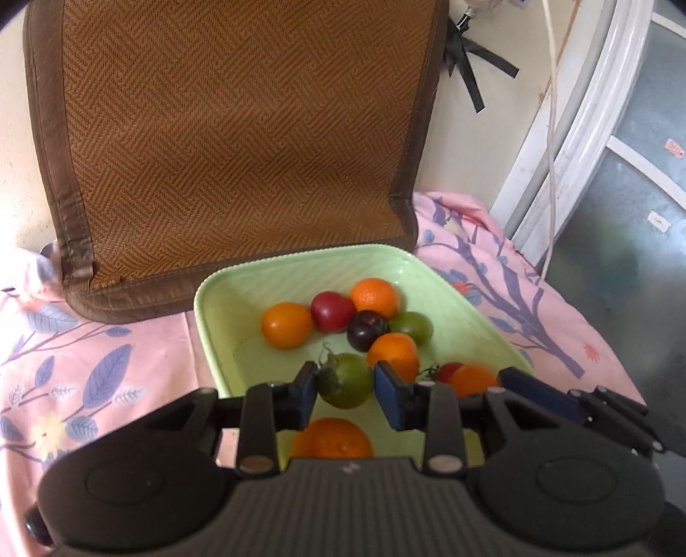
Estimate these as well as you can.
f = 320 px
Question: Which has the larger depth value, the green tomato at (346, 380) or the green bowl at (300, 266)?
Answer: The green bowl

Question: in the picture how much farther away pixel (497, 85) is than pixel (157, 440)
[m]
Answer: Approx. 0.279 m

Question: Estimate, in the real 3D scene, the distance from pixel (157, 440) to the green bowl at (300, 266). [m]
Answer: Approx. 0.167 m

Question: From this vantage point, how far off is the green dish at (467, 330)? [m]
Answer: Approx. 0.220 m

